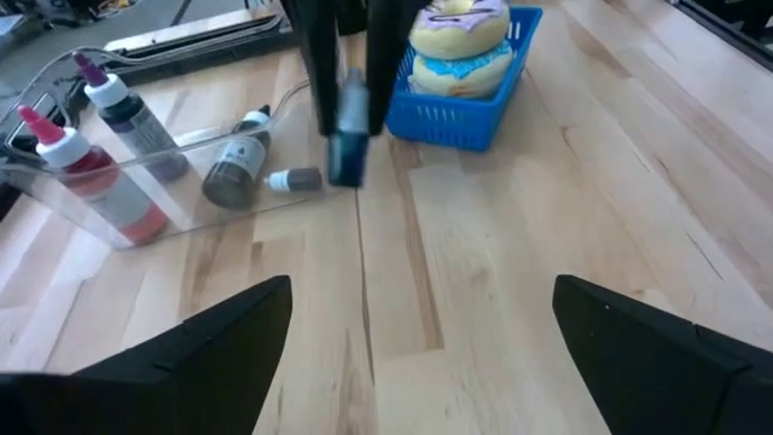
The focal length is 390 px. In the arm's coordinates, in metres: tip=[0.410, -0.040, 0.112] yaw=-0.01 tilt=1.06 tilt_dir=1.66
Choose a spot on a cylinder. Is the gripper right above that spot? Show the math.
Cylinder: at (348, 163)
Where the gripper would land: (451, 413)
Gap right in the image ≈ -0.029 m
Gap up in the image ≈ 0.063 m
Image right, in the arm's axes = (cos(yaw), sin(yaw)) = (cos(-0.01), sin(-0.01)) = (1.000, -0.010)
Image up, in the arm's axes = (-sin(yaw), cos(yaw)) = (0.010, 1.000)
Move = gap right · image right + gap up · image up = -0.029 · (1.000, -0.010) + 0.063 · (0.010, 1.000) = (-0.028, 0.063) m
Goal = tip + move = (0.410, -0.040) + (-0.028, 0.063) = (0.382, 0.023) m
Distance to move = √((-0.028)² + 0.063²) = 0.069 m
Lined up (within 0.02 m)? 0.069 ≥ 0.02, so no
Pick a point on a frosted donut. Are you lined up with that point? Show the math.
Frosted donut: at (457, 35)
Where the gripper would land: (451, 413)
Gap right in the image ≈ 0.032 m
Gap up in the image ≈ 0.235 m
Image right, in the arm's axes = (cos(yaw), sin(yaw)) = (cos(-0.01), sin(-0.01)) = (1.000, -0.010)
Image up, in the arm's axes = (-sin(yaw), cos(yaw)) = (0.010, 1.000)
Move = gap right · image right + gap up · image up = 0.032 · (1.000, -0.010) + 0.235 · (0.010, 1.000) = (0.034, 0.235) m
Goal = tip + move = (0.410, -0.040) + (0.034, 0.235) = (0.444, 0.195) m
Distance to move = √(0.034² + 0.235²) = 0.237 m
Lined up (within 0.02 m)? 0.237 ≥ 0.02, so no
